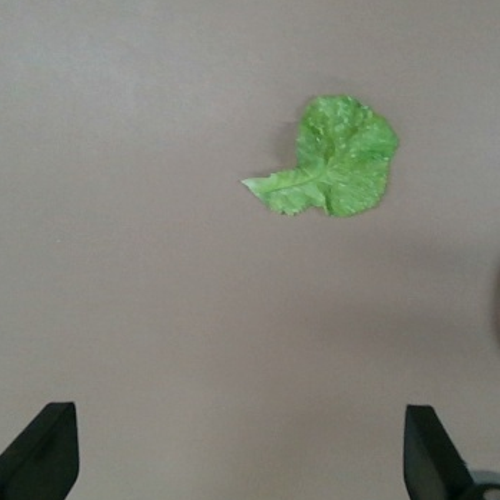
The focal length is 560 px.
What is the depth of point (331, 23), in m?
0.593
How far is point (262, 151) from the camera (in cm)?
61.5
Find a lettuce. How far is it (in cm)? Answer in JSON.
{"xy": [345, 142], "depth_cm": 60.7}
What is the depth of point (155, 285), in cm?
63.9
